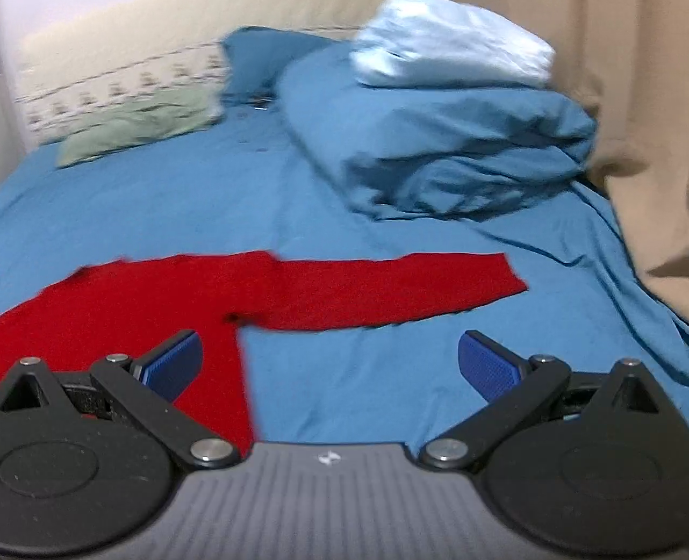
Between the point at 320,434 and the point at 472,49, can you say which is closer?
the point at 320,434

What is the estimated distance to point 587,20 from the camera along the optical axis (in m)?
0.504

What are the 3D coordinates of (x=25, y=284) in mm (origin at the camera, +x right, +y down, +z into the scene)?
(-659, 25, 639)

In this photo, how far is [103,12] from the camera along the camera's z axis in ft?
4.011

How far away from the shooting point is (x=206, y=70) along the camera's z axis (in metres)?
1.454

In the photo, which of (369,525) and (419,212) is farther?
(419,212)

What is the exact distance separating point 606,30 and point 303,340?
69.5 cm

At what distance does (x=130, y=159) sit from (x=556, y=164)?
126.3 centimetres

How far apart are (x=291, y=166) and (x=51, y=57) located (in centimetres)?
142.7

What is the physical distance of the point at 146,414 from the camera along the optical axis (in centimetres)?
6.8

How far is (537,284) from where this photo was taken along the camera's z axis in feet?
1.680

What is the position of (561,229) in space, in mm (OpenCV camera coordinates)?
(362, -78, 593)

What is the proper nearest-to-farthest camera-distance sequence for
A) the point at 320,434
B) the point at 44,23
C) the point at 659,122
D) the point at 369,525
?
the point at 369,525 < the point at 320,434 < the point at 659,122 < the point at 44,23

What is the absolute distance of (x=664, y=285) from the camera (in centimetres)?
45.1

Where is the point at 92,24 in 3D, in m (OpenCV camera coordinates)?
(-1.107, -1.103, 1.232)

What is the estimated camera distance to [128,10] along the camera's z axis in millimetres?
1252

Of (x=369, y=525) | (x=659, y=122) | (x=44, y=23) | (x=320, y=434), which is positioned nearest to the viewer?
(x=369, y=525)

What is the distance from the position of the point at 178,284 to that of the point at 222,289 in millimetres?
87

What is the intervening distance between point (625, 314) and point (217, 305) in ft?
1.858

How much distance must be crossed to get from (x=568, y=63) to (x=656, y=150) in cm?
23.4

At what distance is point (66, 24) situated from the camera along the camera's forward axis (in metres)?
1.197

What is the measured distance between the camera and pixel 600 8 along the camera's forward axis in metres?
0.455

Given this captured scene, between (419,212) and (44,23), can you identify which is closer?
(419,212)
